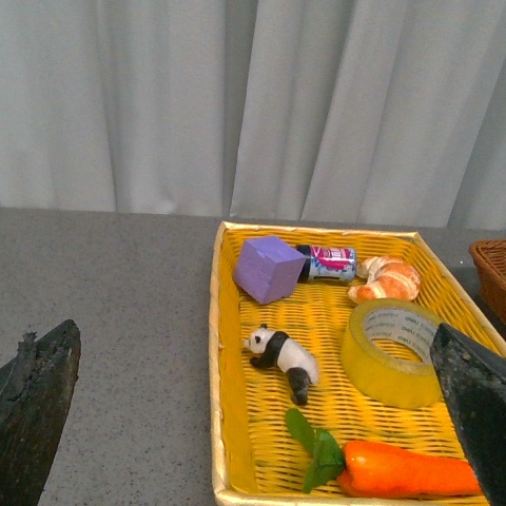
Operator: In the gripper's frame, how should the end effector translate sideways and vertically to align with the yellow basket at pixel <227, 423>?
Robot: right 0.1 centimetres; down 20.4 centimetres
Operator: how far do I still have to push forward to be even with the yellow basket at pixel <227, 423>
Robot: approximately 13.8 centimetres
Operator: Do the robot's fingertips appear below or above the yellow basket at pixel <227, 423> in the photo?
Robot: above
